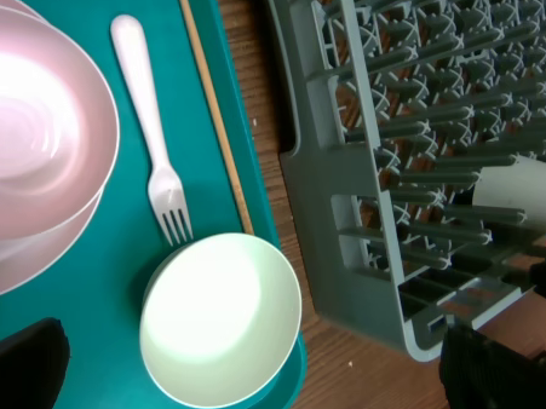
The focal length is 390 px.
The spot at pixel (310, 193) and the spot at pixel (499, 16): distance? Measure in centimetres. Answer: ~32.0 cm
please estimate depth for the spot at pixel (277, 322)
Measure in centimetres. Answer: ~29.8 cm
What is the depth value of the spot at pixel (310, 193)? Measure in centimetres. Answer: ~31.4 cm
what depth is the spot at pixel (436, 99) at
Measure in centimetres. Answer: ~39.6 cm
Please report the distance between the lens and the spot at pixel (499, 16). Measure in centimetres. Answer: ~43.8 cm
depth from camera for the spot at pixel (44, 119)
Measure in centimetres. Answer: ~23.7 cm
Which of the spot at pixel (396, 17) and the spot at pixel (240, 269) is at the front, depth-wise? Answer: The spot at pixel (240, 269)
